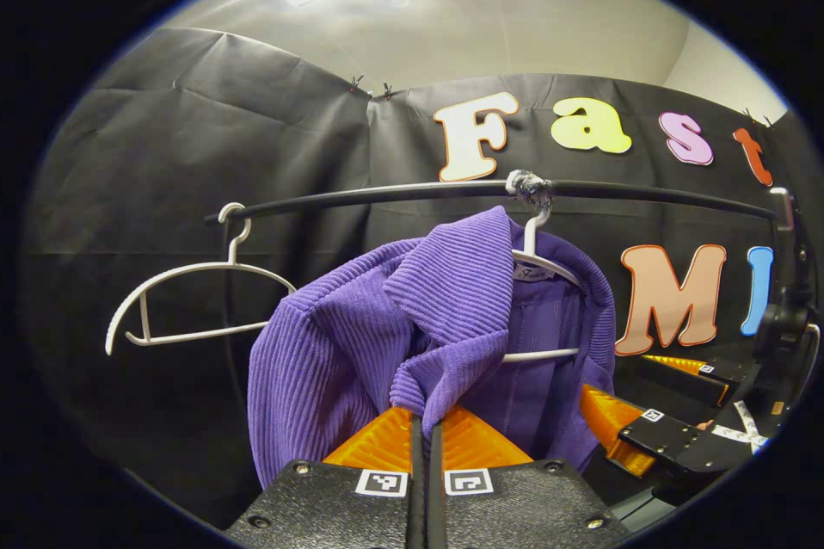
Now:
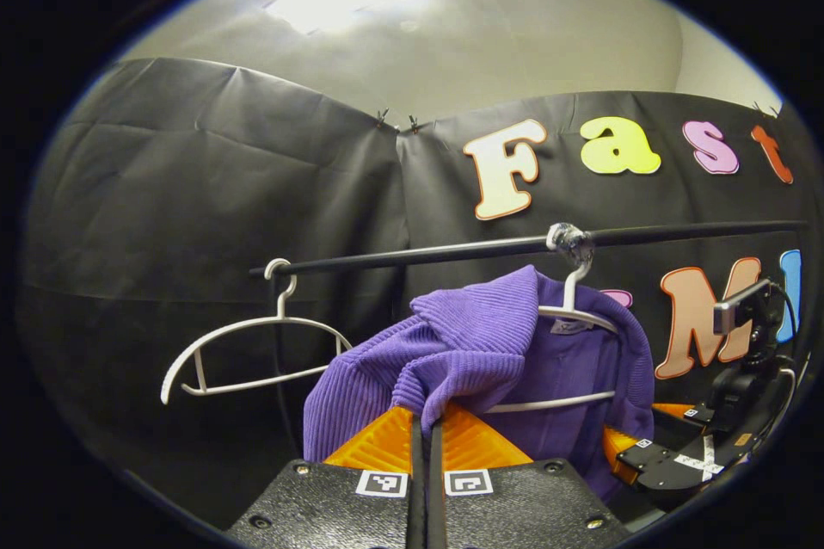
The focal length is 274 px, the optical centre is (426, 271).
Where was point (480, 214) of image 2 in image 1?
[444, 177]
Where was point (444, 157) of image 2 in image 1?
[413, 123]
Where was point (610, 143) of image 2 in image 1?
[582, 121]
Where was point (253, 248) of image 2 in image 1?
[212, 198]
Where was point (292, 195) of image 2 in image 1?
[257, 150]
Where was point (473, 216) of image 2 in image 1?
[437, 179]
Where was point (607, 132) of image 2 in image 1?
[581, 111]
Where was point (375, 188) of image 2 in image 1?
[341, 147]
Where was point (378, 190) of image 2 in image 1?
[344, 149]
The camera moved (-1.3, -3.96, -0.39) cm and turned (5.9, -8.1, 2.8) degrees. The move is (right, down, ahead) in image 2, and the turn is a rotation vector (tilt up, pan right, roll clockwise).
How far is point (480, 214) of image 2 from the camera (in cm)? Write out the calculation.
In image 1: (444, 177)
Lens distortion: too large to triangulate
Estimated depth ~ 75.3 cm
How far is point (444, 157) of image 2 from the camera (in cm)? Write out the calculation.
In image 1: (413, 123)
Lens distortion: too large to triangulate
Estimated depth ~ 84.9 cm
